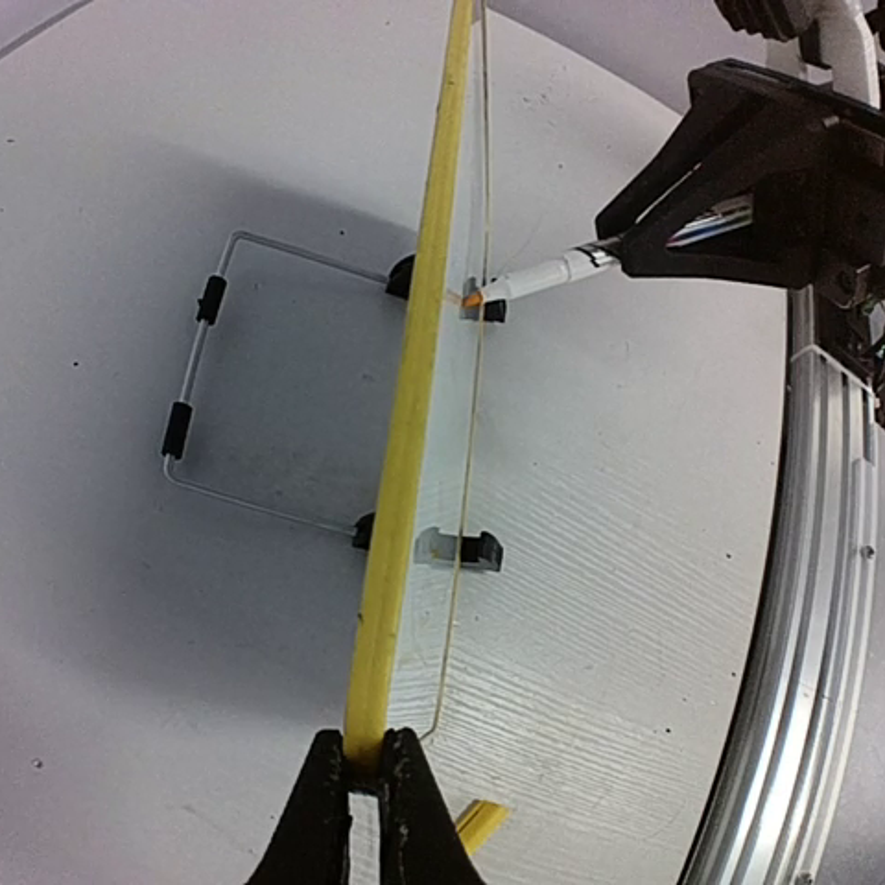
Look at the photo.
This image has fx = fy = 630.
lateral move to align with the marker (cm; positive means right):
+6.7
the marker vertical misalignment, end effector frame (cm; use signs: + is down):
-5.7
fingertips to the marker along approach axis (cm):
12.6
